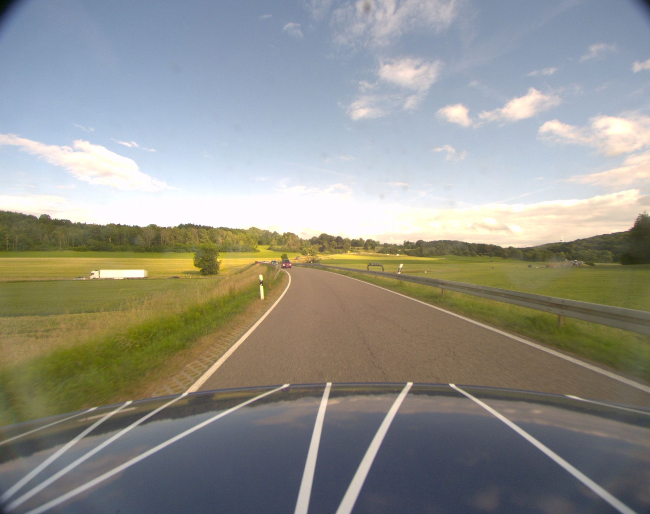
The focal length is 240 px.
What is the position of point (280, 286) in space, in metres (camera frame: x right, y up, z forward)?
(-2.86, -1.95, 15.58)

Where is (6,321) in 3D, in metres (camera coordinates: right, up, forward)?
(-31.28, -6.38, 24.03)

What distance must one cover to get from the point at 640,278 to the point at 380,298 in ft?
294

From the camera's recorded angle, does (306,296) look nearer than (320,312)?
No

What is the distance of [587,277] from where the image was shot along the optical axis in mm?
63274

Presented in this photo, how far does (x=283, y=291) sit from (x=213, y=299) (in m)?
3.97

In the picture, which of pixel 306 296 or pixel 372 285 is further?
pixel 372 285

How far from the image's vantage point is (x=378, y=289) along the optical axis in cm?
1292

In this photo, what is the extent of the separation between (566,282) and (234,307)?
241 ft

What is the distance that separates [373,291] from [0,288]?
86.6 m

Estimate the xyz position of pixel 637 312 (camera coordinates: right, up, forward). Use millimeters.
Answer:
(35133, -6192, 26017)

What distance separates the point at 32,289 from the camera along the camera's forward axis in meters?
53.7

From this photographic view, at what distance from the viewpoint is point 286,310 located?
27.3 feet

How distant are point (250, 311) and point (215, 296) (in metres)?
3.09

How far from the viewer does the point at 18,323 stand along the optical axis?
2302 centimetres

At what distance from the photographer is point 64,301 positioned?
115ft

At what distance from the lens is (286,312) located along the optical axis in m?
7.96

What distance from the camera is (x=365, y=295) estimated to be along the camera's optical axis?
1096cm

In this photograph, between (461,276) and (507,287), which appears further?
(461,276)

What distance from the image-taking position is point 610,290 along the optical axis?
1658 inches

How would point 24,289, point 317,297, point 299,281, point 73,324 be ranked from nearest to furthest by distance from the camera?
point 317,297
point 299,281
point 73,324
point 24,289

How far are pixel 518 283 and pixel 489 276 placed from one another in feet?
80.7

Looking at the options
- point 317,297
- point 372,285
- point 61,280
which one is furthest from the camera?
point 61,280
